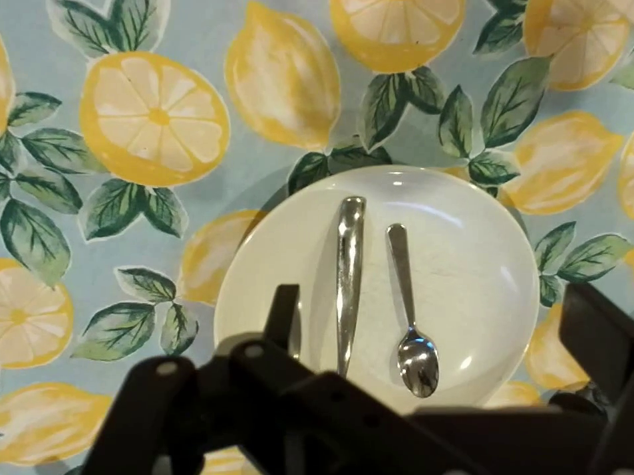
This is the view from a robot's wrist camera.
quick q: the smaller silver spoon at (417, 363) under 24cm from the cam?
no

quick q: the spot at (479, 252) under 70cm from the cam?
yes

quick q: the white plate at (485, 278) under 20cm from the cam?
no

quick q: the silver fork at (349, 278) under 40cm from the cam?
yes

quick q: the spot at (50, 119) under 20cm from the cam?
no

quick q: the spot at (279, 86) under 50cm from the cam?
yes

